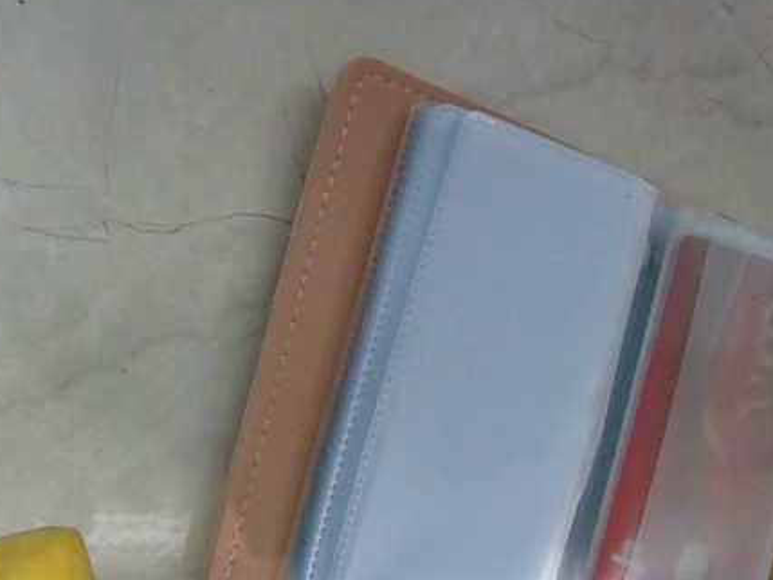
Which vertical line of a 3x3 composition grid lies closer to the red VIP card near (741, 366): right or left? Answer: right
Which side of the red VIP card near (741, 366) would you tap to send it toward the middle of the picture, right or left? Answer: right
